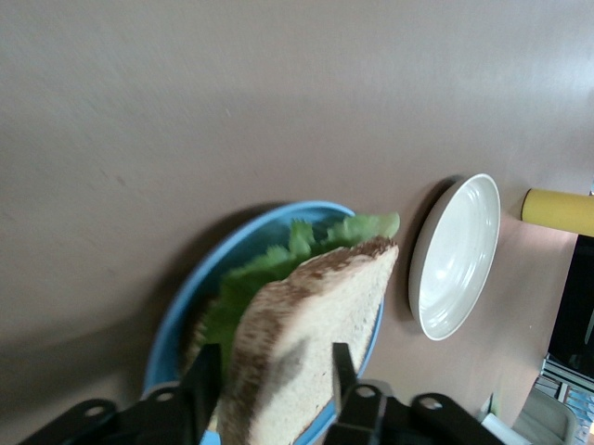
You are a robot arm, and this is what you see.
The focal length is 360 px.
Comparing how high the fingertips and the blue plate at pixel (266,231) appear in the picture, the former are lower.
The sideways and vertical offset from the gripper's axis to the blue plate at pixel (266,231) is 0.4 in left and 2.1 in up.
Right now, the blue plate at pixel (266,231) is 3.2 in from the gripper tips.
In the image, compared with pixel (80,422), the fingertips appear higher.
